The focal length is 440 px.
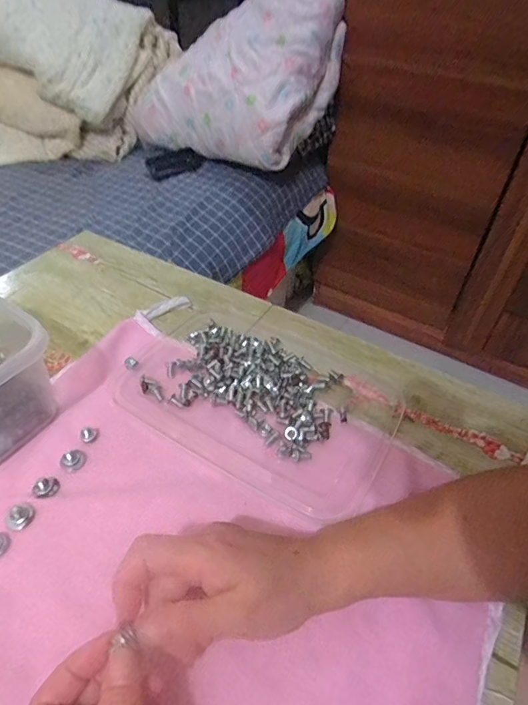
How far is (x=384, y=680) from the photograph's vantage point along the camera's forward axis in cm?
25.1

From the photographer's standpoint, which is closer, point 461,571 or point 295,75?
point 461,571

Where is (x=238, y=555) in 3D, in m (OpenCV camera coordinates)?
(-0.014, 0.110, 0.239)

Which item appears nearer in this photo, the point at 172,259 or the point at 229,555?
the point at 229,555

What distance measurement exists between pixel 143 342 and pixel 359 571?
0.29 metres

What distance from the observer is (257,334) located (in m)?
0.47

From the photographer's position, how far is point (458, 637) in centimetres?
27.2

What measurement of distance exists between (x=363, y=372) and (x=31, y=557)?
12.09 inches

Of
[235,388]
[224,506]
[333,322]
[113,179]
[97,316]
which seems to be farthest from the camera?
[333,322]

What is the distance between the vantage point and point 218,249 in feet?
2.88

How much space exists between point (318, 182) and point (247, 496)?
42.26 inches

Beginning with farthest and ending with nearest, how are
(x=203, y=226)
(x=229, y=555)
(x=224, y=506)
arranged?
(x=203, y=226), (x=224, y=506), (x=229, y=555)

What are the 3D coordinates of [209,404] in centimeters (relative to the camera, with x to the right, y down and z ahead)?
(-4.7, 4.5, 38.4)

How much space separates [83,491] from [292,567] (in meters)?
0.17

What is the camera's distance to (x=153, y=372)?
1.333ft

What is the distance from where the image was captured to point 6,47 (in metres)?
0.91

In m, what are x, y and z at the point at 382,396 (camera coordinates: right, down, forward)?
(0.110, 0.041, 0.409)

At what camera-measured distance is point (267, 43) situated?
0.74 meters

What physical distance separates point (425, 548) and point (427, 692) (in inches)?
2.95

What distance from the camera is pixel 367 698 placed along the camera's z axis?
0.25 m

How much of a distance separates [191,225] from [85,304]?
1.368 ft

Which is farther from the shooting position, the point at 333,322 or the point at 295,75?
the point at 333,322

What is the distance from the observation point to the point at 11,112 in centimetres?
100.1
